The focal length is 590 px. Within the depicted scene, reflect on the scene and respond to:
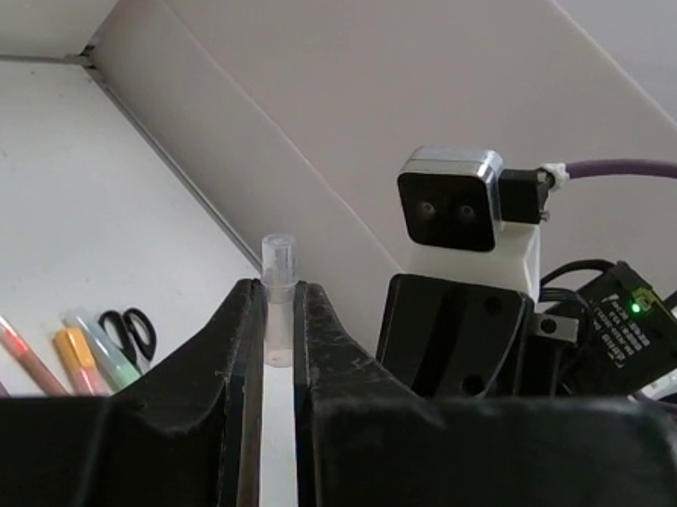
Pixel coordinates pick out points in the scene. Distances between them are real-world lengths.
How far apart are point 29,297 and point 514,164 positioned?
60.5 cm

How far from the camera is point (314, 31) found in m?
0.828

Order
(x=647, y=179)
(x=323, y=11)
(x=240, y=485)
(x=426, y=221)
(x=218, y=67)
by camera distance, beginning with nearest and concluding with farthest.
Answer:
1. (x=240, y=485)
2. (x=426, y=221)
3. (x=647, y=179)
4. (x=323, y=11)
5. (x=218, y=67)

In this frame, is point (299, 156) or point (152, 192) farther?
point (299, 156)

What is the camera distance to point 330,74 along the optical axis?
2.753ft

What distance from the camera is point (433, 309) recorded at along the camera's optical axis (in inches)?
9.69

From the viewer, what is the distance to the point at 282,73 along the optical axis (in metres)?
0.859

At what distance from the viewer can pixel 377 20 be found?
0.798m

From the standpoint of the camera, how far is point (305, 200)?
0.902 m

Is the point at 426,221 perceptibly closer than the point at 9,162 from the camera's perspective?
Yes

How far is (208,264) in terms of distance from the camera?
2.595 ft

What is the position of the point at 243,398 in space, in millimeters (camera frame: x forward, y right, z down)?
(82, -13, 20)

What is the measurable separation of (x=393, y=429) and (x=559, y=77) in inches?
31.72

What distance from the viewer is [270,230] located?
928 mm

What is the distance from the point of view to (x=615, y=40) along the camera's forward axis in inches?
75.63

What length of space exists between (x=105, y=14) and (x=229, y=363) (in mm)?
917

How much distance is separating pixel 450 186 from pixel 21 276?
0.461 metres

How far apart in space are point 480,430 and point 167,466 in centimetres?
2.7

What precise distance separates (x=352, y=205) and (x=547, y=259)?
284 millimetres

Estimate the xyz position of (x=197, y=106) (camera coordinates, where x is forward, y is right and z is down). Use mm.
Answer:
(912, -222, -231)

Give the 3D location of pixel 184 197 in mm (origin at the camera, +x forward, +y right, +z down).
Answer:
(856, -227, -82)

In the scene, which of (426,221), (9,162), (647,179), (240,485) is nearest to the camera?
(240,485)
